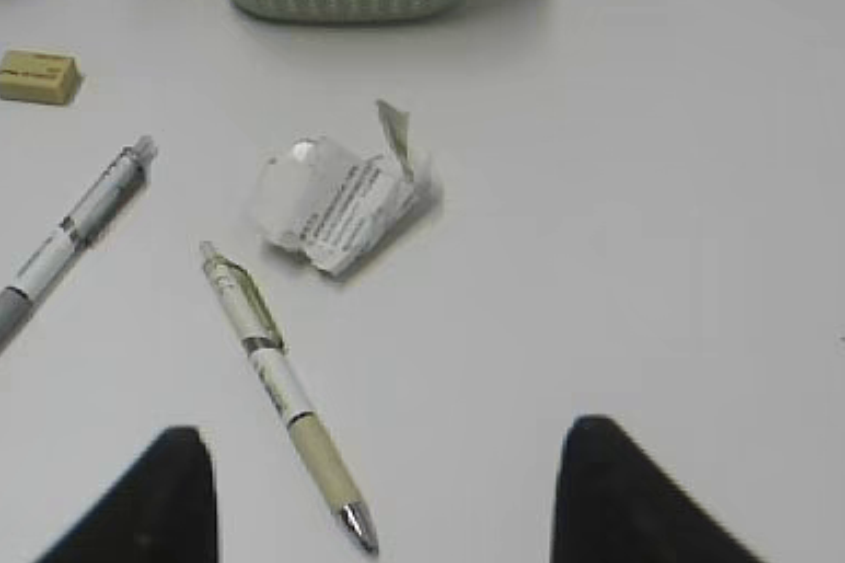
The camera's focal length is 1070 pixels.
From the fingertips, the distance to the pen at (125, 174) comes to 35.5 centimeters.
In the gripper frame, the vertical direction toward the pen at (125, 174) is down.
